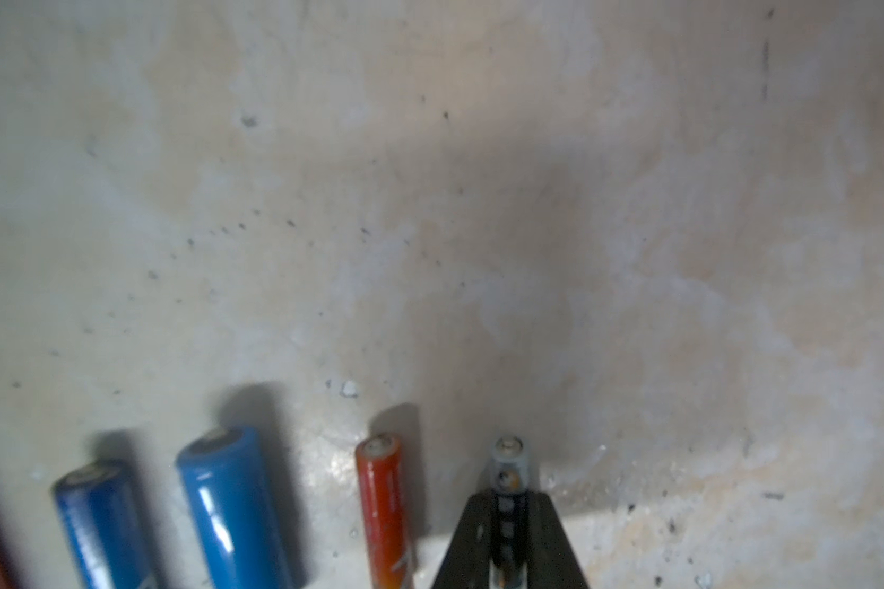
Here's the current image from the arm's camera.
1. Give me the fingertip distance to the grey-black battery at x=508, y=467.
It's 1.8 cm.
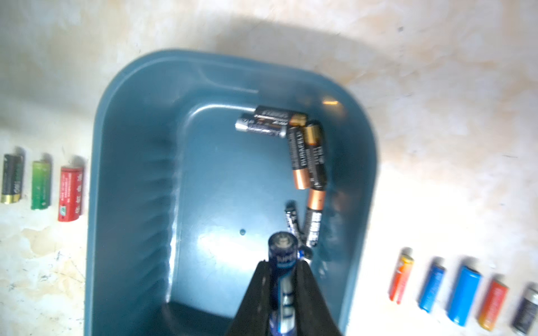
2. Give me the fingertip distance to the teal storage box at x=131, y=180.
It's 11.3 cm.
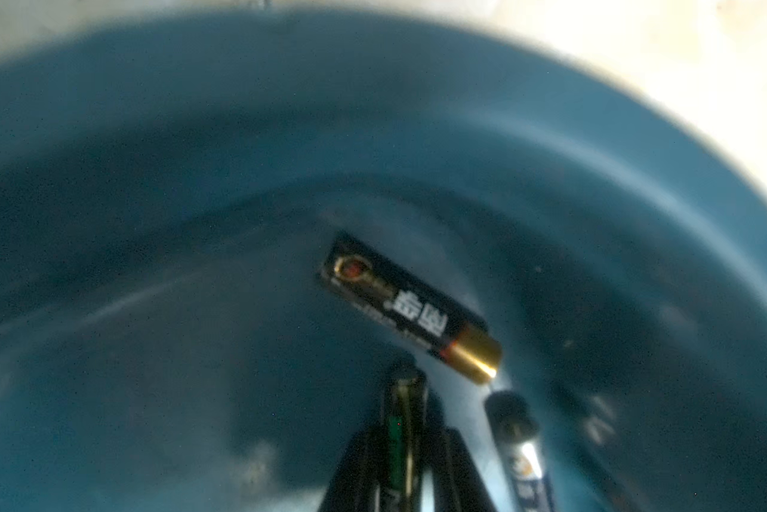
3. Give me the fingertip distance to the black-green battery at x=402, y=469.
It's 0.9 cm.
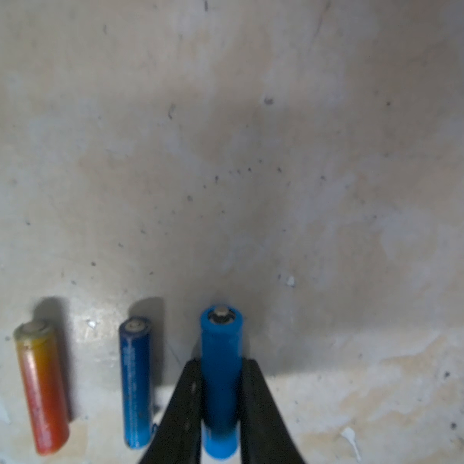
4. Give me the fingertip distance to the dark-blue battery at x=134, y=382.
It's 2.8 cm.
